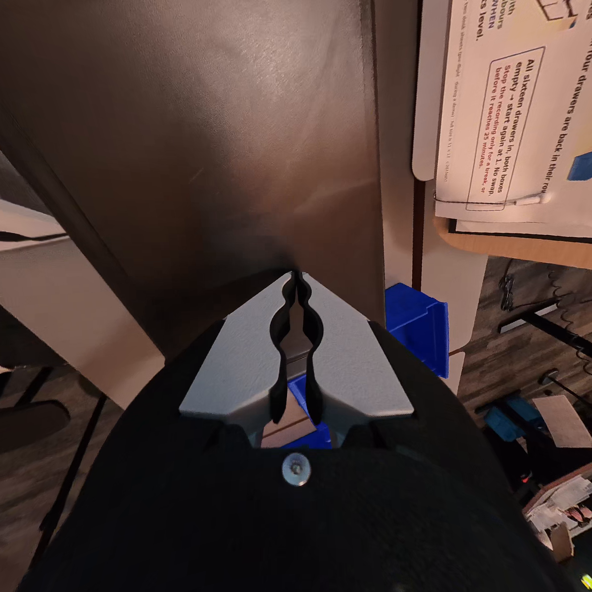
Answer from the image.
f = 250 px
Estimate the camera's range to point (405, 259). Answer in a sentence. Point (405, 259) appears at a camera distance of 45.2 cm.
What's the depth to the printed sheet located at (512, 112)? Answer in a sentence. Measured from the camera, the printed sheet located at (512, 112) is 21.8 cm away.
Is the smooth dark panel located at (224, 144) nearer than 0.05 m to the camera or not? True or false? False.
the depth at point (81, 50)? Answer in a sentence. Point (81, 50) lies at roughly 8.6 cm from the camera.
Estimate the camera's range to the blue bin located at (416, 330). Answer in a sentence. The blue bin located at (416, 330) sits 50.5 cm from the camera.
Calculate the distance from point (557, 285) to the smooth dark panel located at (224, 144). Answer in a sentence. The real-world distance between point (557, 285) and the smooth dark panel located at (224, 144) is approximately 276.2 cm.
